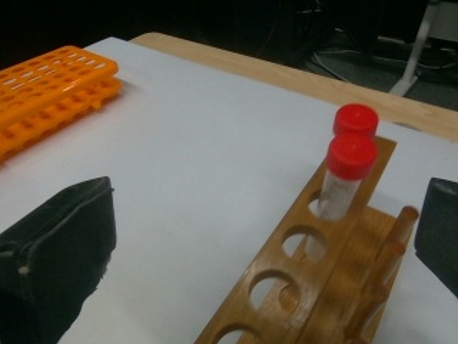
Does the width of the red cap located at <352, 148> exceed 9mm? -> Yes
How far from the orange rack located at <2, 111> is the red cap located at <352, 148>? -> ~375mm
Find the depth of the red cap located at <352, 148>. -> ~136mm
